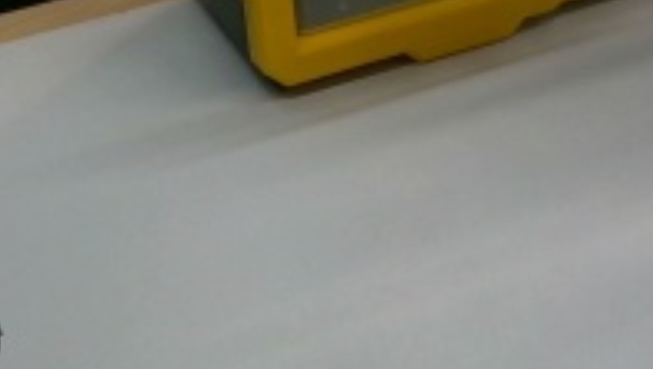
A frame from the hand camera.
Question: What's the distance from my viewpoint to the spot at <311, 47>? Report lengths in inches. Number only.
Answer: 12.3

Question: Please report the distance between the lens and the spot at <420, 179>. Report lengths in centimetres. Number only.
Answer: 27.5

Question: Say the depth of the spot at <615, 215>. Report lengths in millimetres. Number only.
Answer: 253

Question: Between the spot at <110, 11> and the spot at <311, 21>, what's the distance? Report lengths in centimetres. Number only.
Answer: 19.2

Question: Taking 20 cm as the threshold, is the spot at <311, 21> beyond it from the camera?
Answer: Yes.

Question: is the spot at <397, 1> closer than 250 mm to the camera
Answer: No.

